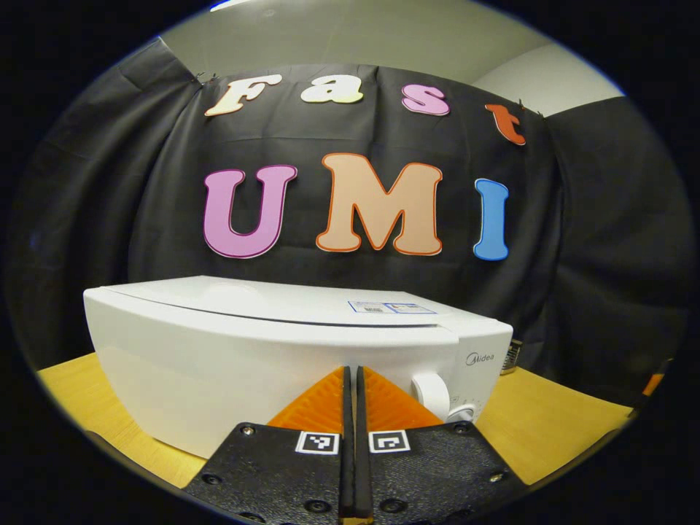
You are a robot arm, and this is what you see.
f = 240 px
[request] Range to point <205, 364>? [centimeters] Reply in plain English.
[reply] Seen from the camera, point <205, 364> lies at a depth of 12.7cm.
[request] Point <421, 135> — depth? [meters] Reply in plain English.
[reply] The estimated depth of point <421, 135> from the camera is 0.629m.
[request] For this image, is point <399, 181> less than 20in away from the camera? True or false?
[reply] False.
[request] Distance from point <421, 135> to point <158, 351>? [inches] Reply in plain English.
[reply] Measured point to point, point <158, 351> and point <421, 135> are 32.9in apart.
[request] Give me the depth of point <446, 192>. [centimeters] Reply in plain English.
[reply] The depth of point <446, 192> is 62.9cm.
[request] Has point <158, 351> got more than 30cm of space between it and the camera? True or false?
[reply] False.
